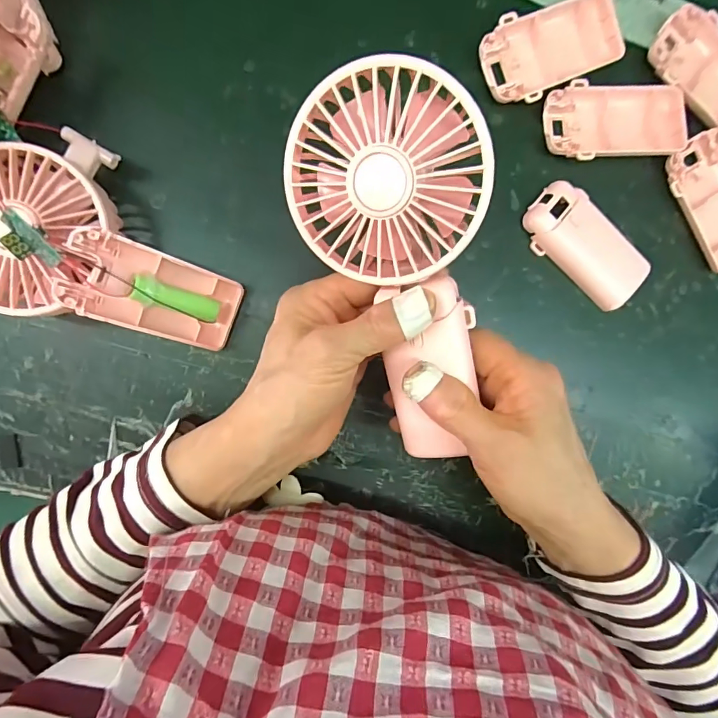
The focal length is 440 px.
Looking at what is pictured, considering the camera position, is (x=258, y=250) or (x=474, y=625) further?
(x=258, y=250)

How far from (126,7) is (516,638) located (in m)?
0.41

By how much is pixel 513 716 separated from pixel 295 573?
0.311 feet

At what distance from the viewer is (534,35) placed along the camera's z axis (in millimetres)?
289

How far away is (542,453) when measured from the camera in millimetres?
194

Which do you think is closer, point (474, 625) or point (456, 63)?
point (474, 625)

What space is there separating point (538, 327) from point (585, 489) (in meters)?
0.15

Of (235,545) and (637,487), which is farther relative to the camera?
(637,487)

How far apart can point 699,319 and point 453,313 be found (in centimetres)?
24.5

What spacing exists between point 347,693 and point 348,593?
4.6 cm

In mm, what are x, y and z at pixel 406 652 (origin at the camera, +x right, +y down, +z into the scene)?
(18, 109, 164)

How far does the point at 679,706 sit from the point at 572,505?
135mm

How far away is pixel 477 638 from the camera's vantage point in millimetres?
173

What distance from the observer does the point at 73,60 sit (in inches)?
10.65

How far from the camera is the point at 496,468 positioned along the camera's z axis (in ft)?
0.66

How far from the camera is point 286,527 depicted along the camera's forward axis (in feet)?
0.71

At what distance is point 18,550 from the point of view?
222 millimetres

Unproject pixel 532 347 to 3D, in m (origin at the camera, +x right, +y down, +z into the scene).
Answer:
(0.127, -0.009, 0.322)

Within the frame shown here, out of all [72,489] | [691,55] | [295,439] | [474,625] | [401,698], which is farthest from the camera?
[691,55]

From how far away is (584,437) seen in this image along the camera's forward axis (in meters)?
0.33

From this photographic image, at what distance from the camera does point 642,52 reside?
30.4 cm

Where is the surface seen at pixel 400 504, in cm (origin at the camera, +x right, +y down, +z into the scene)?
(3.0, 10.4, 31.3)

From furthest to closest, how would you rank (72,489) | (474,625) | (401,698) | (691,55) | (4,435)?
1. (691,55)
2. (4,435)
3. (72,489)
4. (474,625)
5. (401,698)
